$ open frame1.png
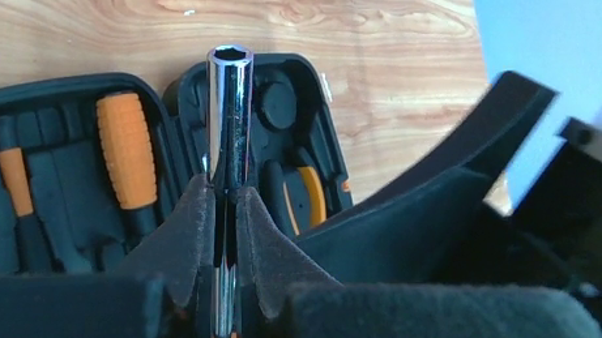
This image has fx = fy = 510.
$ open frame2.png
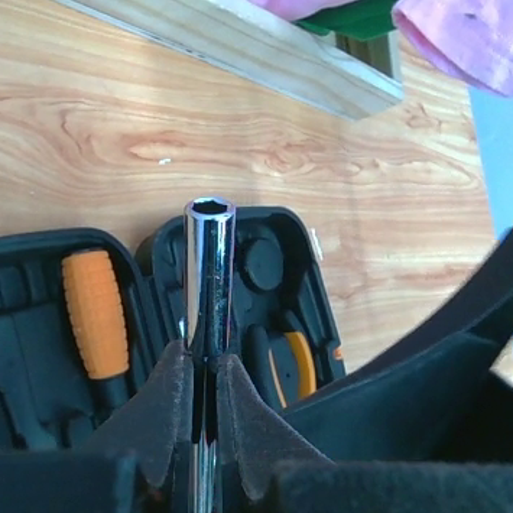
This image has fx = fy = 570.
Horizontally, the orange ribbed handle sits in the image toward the left.
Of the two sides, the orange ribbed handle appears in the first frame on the left.
